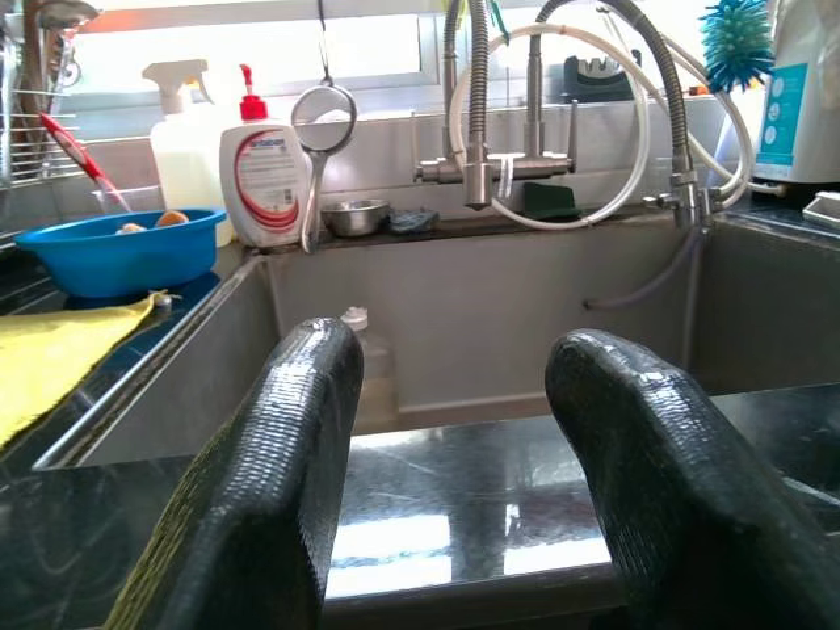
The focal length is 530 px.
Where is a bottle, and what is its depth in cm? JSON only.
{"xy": [264, 171], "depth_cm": 55.6}
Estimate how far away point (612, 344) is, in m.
0.09
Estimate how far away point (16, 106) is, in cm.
47.7
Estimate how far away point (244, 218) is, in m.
0.57
